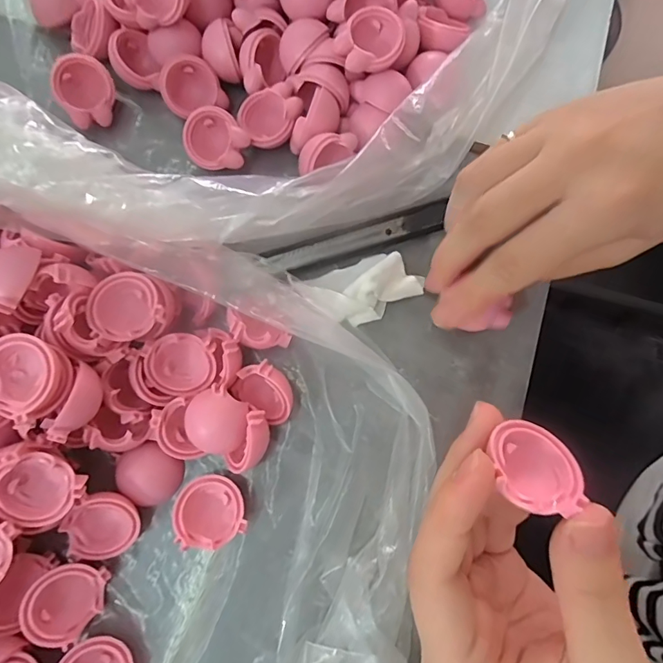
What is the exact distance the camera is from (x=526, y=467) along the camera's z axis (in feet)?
0.482

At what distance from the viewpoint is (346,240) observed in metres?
0.222

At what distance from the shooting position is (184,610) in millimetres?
195

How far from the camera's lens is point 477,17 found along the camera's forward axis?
0.824ft

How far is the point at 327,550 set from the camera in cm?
19.2

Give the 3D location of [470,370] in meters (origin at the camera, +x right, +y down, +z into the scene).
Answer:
(0.068, 0.019, 0.219)

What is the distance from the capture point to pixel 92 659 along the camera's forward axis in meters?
0.181

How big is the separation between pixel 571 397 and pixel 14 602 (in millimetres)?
389

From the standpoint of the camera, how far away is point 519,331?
8.74 inches

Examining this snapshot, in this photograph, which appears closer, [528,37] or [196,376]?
[196,376]

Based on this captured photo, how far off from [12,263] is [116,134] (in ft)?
0.317

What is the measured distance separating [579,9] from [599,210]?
179 millimetres

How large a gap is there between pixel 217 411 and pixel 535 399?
0.969 feet

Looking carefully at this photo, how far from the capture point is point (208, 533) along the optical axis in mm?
193

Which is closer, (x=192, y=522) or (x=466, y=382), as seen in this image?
(x=192, y=522)

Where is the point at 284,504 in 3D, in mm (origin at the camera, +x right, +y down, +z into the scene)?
(-21, 78, 203)

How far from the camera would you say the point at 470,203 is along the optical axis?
18.6 centimetres

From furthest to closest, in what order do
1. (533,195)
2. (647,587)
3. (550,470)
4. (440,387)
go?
1. (647,587)
2. (440,387)
3. (533,195)
4. (550,470)

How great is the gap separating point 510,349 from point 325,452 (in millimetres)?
104

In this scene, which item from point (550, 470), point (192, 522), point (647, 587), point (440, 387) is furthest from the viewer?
point (647, 587)

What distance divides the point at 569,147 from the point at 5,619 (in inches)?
11.30

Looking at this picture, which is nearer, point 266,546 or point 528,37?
point 266,546

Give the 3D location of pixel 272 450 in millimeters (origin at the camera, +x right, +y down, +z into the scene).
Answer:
(-27, 56, 210)
